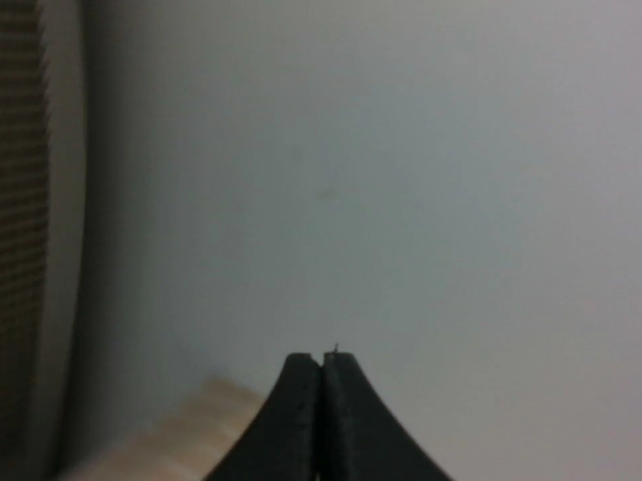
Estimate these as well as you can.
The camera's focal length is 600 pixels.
Q: Camera-to-surface at (586, 89) range?
A: Roughly 45.9 cm from the viewpoint.
Q: Camera-to-surface at (608, 441) range?
A: Roughly 52.4 cm from the viewpoint.
Q: Camera-to-surface at (28, 215) range?
A: Roughly 64.8 cm from the viewpoint.
Q: Camera-to-surface at (612, 381) range?
A: Roughly 51.0 cm from the viewpoint.
Q: Camera-to-surface at (572, 450) range?
A: Roughly 54.0 cm from the viewpoint.
Q: Camera-to-surface at (501, 237) range?
A: Roughly 52.1 cm from the viewpoint.
Q: is the surface at (210, 166) further away than 40 cm from cam
A: Yes
Q: How far is it from the surface at (572, 450) over to the surface at (586, 89)?
A: Close to 31.1 cm.
